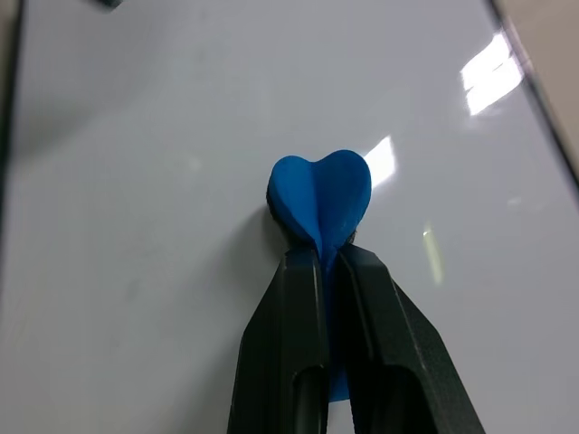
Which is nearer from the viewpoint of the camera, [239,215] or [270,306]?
[270,306]

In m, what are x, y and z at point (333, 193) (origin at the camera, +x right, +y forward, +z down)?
(0.014, 0.103, -0.007)

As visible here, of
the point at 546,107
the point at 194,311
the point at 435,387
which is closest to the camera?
the point at 435,387

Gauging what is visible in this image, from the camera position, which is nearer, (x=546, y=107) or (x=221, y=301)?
(x=221, y=301)

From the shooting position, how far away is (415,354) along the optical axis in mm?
60

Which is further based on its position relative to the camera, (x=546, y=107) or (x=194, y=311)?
(x=546, y=107)

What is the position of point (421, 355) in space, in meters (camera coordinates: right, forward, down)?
(0.023, 0.061, 0.024)

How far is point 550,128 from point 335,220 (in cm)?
11.2

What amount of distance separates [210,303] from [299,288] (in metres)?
0.041

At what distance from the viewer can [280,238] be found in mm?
112

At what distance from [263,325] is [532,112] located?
147 millimetres

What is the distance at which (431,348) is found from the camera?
0.207ft

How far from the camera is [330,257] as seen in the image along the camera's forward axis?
0.091 m

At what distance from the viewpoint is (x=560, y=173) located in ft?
0.448

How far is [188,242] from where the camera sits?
0.108 m

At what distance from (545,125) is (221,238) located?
5.45 inches

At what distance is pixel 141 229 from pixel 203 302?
0.098 ft

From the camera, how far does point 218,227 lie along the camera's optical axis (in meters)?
0.111

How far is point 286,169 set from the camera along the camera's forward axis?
10.8 centimetres

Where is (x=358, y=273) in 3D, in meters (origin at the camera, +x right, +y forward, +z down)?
(0.015, 0.074, 0.012)

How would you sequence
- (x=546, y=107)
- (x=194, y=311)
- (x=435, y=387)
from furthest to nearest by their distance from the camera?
(x=546, y=107)
(x=194, y=311)
(x=435, y=387)

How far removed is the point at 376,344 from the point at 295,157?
0.066 metres

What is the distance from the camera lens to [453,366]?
0.200 feet
